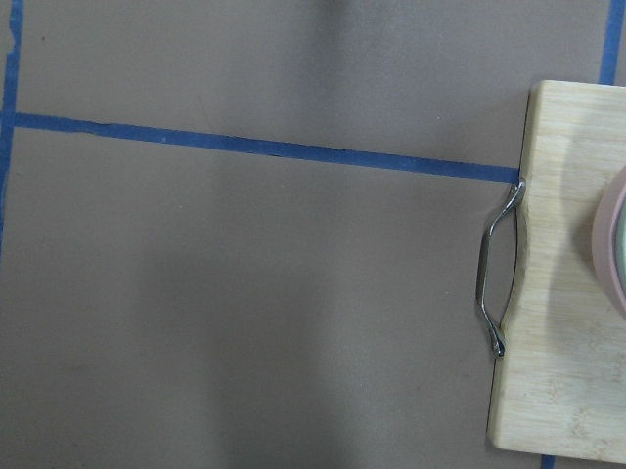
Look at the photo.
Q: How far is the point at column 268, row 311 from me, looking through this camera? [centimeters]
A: 31.5 centimetres.
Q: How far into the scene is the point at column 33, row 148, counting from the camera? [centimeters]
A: 31.8 centimetres.
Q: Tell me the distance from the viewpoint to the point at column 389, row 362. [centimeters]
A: 31.2 centimetres.
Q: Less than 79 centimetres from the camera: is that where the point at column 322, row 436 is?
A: Yes.
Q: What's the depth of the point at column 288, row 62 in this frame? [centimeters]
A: 30.6 centimetres.
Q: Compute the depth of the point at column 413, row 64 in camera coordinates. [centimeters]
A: 30.2 centimetres.
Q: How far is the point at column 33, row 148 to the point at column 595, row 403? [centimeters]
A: 41.6 centimetres.
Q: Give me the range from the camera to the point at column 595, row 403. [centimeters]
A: 29.1 centimetres.
